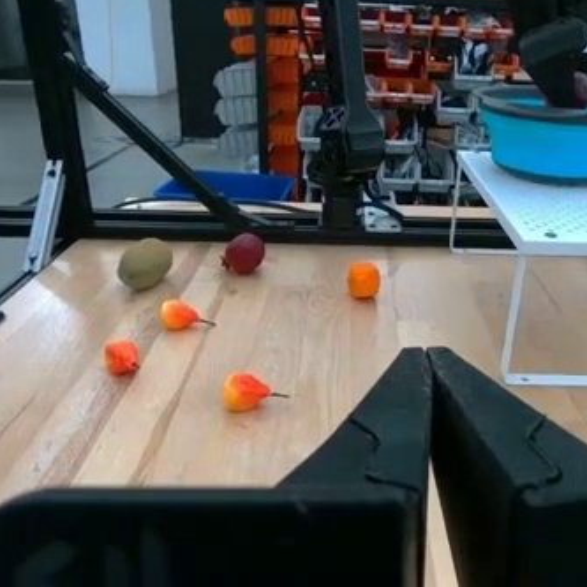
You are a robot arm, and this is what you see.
**Which side of the kiwi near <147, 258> do I nudge, right or left, so it ends up closer to the middle of the image?**
left

**Which side of the kiwi is the fruit near <245, 251> on, right or left?**
right

